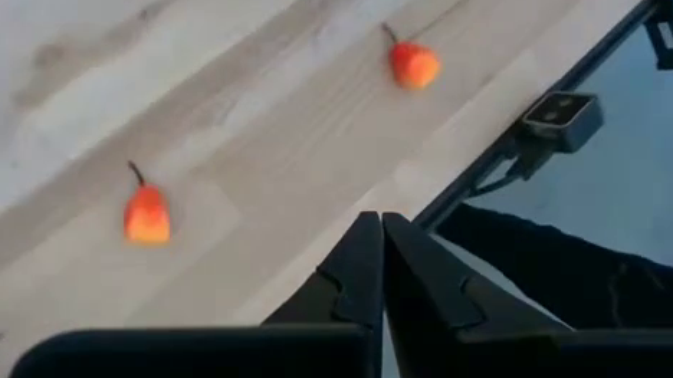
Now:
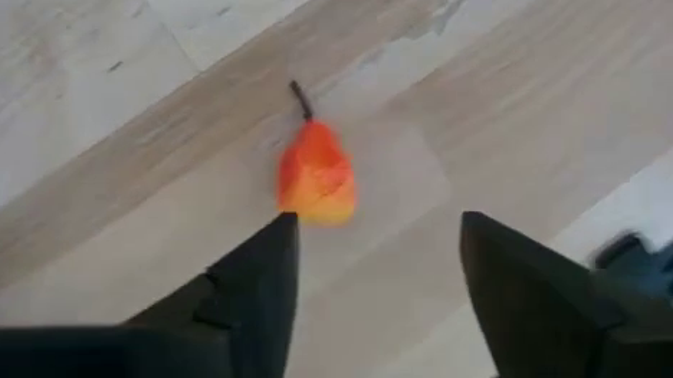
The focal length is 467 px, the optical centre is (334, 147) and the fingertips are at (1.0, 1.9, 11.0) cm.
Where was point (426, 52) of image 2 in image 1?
[215, 137]
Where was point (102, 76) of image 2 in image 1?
[7, 169]
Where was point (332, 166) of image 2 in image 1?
[153, 209]
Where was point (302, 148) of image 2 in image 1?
[136, 200]
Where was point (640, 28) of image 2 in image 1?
[347, 112]
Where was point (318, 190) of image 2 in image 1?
[145, 224]
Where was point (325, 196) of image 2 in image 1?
[149, 227]
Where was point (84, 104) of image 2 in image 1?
out of view
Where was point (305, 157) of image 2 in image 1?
[136, 206]
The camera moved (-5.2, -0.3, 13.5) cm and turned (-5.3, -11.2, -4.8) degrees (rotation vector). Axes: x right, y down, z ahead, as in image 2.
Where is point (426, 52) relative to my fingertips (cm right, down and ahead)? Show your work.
Match in image 1: (215, 137)
Lens distortion: small
Corrected for the turn = (215, 137) rotated by (5.3, 11.2, 4.8) degrees = (311, 88)
Disparity in x = 311 - 426 = -115 px
Pixels from centre = 311 - 334 = -23 px
Depth = (focal length * move right - pixels from centre * move ahead) / disparity = (467 * (-5.2) - (-23) * 13.5) / (-115) = (-2428.4 - (-310.5)) / (-115) = -2117.9 / (-115) = 18.4 cm
Right of the camera = (x - centre x) * depth / focal length = (426 - 334) * 18.4 / 467 = 3.6 cm
Down from the camera = (y - centre y) * depth / focal length = (52 - 147) * 18.4 / 467 = -3.7 cm
From the fingertips = (right, down, depth) - fingertips = (3.6, -3.7, 18.4) - (1.0, 1.9, 11.0) = (2.6, -5.6, 7.4) cm
Would closing now pinch that exact spot? no
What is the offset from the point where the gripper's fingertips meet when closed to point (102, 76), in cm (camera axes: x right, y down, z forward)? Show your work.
Match in image 1: (7, 169)
Lens distortion: small
Corrected for the turn = (7, 169) rotated by (5.3, 11.2, 4.8) degrees = (129, 105)
Disparity in y = 105 - 76 = 29 px
Pixels from centre = 105 - 147 = -42 px
Depth = (focal length * move down - pixels from centre * move ahead) / disparity = (467 * (-0.3) - (-42) * 13.5) / 29 = (-140.1 - (-567)) / 29 = 426.9 / 29 = 14.7 cm
Right of the camera = (x - centre x) * depth / focal length = (102 - 334) * 14.7 / 467 = -7.3 cm
Down from the camera = (y - centre y) * depth / focal length = (76 - 147) * 14.7 / 467 = -2.2 cm
From the fingertips = (right, down, depth) - fingertips = (-7.3, -2.2, 14.7) - (1.0, 1.9, 11.0) = (-8.3, -4.1, 3.7) cm
Would closing now pinch that exact spot? no
